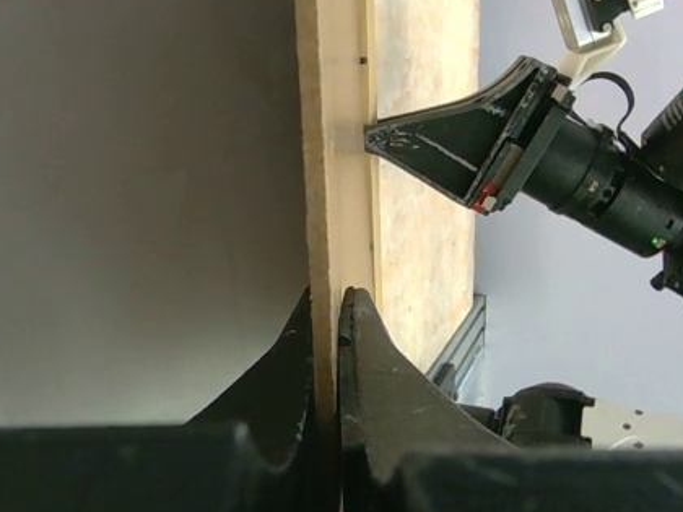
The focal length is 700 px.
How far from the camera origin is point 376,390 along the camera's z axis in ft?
0.30

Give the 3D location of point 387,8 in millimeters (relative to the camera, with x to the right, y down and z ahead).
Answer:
(34, -183, 511)

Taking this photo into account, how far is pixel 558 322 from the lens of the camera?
0.94 meters

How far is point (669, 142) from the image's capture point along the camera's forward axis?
41.8 cm

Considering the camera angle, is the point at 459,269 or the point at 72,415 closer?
the point at 72,415

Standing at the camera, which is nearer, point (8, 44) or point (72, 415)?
point (8, 44)

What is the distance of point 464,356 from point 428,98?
36.4 centimetres

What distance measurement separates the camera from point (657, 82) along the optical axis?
0.81 metres

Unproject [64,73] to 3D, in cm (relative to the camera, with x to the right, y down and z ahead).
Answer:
(-9.0, -5.9, 22.5)

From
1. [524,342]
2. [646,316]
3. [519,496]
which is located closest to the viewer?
[519,496]

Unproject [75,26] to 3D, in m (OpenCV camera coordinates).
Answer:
(-0.088, -0.076, 0.227)

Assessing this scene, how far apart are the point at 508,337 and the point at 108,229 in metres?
0.80

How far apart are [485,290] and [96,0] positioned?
0.80m

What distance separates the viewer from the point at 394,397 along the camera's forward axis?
8.9 centimetres

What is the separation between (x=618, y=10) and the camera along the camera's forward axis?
0.41 meters

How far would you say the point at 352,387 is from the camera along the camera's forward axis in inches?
3.67

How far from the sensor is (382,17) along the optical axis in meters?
0.50

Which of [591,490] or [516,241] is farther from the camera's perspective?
[516,241]

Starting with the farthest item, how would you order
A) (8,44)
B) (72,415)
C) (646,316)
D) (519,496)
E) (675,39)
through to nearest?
(646,316) → (675,39) → (72,415) → (8,44) → (519,496)

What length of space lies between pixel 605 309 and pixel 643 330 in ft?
0.17

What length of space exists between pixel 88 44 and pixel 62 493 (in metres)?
0.23

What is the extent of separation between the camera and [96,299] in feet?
0.82

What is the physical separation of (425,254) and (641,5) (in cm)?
31.2
